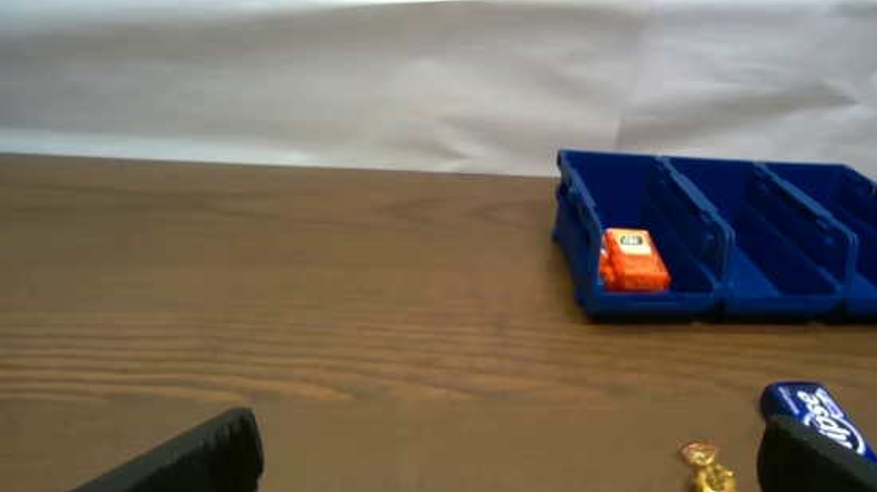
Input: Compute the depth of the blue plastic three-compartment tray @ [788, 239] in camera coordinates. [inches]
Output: about 17.4 inches
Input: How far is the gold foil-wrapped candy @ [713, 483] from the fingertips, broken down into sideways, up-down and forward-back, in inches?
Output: right 4.2 inches; down 6.3 inches; forward 5.1 inches
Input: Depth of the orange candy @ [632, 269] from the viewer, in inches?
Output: about 15.1 inches
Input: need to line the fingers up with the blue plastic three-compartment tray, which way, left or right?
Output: right
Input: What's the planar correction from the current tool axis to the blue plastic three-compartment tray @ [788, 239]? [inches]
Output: right 8.9 inches; down 4.4 inches
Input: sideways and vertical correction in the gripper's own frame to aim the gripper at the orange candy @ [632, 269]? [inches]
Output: right 3.2 inches; down 4.2 inches
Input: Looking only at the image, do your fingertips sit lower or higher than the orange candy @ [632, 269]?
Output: lower
